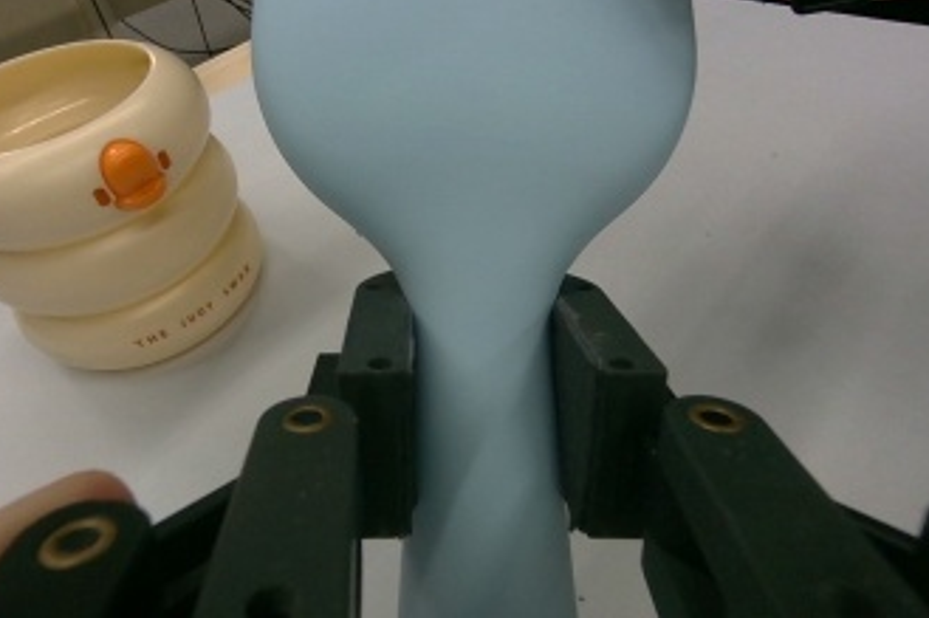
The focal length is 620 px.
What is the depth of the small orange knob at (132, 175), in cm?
19.4
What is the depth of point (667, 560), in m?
0.068
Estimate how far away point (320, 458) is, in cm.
6.2
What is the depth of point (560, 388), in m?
0.087
